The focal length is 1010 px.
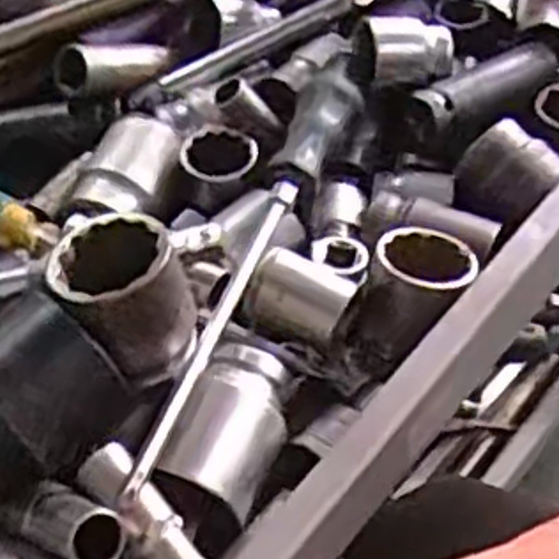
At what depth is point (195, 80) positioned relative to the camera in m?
0.53

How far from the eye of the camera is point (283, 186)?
1.435ft

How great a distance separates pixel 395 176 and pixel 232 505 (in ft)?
0.63

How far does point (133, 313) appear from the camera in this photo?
0.36 m

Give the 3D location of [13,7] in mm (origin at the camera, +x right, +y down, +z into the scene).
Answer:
(-144, -147, 538)

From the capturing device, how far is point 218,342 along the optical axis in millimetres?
402

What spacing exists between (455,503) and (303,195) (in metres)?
0.24

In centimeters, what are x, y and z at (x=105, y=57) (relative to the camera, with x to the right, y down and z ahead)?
(-8.7, -11.1, 50.0)

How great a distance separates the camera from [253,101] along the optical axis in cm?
47.6

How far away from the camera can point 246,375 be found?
0.39 metres

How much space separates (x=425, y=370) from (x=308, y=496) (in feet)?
0.21

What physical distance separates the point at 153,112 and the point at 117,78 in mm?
24

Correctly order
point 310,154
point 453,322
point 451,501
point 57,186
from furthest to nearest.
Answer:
point 451,501 → point 57,186 → point 310,154 → point 453,322

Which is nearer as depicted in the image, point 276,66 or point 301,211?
point 301,211

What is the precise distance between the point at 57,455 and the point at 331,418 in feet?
0.33

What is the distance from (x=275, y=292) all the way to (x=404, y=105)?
0.14m

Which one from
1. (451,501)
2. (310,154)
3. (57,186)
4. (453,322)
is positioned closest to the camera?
(453,322)

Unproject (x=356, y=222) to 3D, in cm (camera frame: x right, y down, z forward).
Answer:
(3.5, -2.7, 46.2)

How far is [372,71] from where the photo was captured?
0.49 meters

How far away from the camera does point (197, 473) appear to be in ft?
1.18

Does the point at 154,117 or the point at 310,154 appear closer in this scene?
the point at 310,154

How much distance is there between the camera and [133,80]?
502 millimetres
